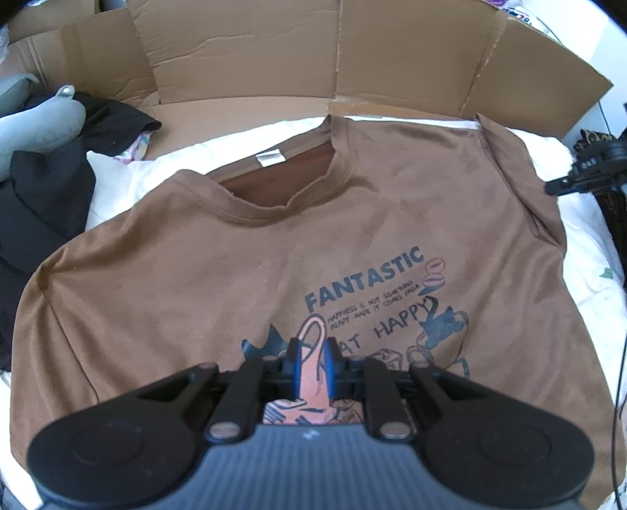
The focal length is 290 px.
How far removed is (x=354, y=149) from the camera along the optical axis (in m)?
0.294

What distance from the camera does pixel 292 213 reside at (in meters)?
0.268

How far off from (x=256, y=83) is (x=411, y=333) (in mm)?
398

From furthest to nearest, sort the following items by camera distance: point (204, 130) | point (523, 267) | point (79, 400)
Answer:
point (204, 130) → point (523, 267) → point (79, 400)

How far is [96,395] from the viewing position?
0.201 metres

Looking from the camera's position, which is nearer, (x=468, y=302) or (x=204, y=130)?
(x=468, y=302)

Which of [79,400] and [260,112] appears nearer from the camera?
[79,400]

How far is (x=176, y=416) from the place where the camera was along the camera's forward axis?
6.0cm

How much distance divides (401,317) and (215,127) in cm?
34.9

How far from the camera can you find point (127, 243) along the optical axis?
23.1 cm

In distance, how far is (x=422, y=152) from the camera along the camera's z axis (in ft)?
1.008

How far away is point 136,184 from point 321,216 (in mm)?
205

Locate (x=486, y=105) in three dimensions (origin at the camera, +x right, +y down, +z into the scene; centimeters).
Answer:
(26.9, -26.6, 34.2)

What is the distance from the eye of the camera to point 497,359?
0.731 ft

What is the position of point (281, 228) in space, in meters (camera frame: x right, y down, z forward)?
(-0.029, -0.044, 0.264)

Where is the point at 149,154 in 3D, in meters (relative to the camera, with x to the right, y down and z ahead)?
(-0.236, -0.175, 0.347)

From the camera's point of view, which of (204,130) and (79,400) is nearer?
(79,400)

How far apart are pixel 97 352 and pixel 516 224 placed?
0.454 m

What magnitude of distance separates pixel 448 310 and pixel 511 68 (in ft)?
1.192

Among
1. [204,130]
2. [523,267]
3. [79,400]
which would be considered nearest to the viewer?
[79,400]

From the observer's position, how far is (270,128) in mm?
309

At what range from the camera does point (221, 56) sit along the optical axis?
0.318 meters

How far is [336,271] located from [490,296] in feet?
0.491
